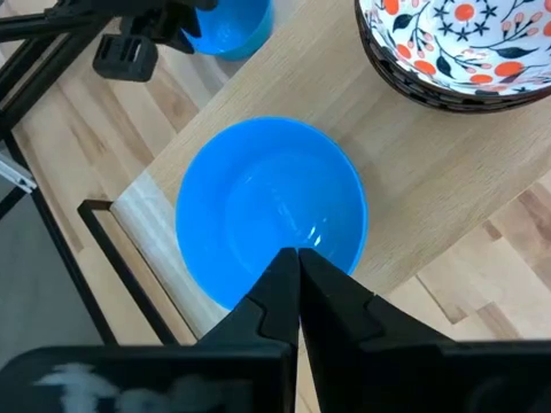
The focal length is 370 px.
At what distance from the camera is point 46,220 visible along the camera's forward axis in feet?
1.796

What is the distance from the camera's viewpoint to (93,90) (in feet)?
1.730

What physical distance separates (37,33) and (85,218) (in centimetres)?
33.1

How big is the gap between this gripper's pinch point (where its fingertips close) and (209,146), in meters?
0.140

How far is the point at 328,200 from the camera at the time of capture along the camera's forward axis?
0.789 feet

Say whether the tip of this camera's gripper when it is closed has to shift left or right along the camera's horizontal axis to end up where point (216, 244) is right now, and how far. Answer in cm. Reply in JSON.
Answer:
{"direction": "left", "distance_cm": 4.9}

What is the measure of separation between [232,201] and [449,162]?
144 mm

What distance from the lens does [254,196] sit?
0.845ft

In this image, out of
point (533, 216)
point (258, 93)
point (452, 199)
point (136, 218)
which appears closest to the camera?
point (452, 199)

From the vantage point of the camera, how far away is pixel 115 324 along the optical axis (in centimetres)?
49.7

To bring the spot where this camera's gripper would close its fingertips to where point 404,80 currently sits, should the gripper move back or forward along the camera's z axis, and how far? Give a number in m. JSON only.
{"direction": "forward", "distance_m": 0.073}

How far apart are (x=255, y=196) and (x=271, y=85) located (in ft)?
0.288

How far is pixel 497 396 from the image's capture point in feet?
0.116

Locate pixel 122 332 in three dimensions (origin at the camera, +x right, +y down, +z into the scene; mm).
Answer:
(-205, 168, 493)

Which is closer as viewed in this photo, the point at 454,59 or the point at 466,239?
the point at 454,59

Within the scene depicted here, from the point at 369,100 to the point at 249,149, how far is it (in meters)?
0.089

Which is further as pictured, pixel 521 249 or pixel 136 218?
pixel 521 249

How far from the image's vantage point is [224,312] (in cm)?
28.5

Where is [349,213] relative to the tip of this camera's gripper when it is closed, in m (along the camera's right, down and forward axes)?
(0.037, -0.014, 0.121)

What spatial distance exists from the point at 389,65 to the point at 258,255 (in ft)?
0.468

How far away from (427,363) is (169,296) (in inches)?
11.29

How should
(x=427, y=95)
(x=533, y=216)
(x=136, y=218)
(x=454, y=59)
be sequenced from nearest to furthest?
(x=427, y=95)
(x=454, y=59)
(x=136, y=218)
(x=533, y=216)

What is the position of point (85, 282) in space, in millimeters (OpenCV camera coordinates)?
(-267, 107, 517)

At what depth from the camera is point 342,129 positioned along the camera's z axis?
261 mm

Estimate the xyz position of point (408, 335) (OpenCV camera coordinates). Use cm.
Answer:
(2.2, 2.1, 6.1)

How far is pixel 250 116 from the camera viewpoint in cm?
28.4

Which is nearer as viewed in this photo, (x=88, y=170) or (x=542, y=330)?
(x=542, y=330)
